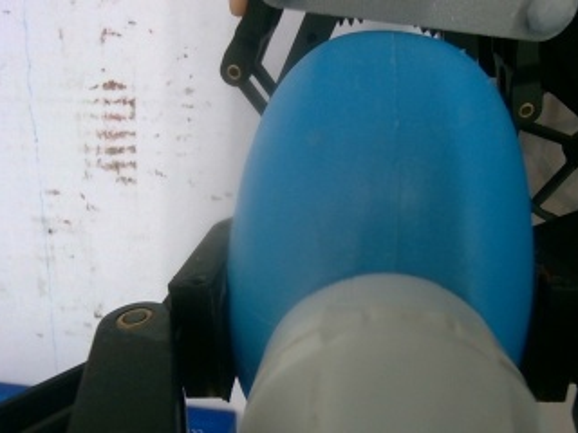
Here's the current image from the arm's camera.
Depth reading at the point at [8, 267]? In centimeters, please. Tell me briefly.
The camera is 41 centimetres from the point at [8, 267].
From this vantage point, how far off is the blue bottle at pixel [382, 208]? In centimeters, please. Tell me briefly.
That's 7 centimetres.
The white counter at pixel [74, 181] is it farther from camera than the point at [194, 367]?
yep
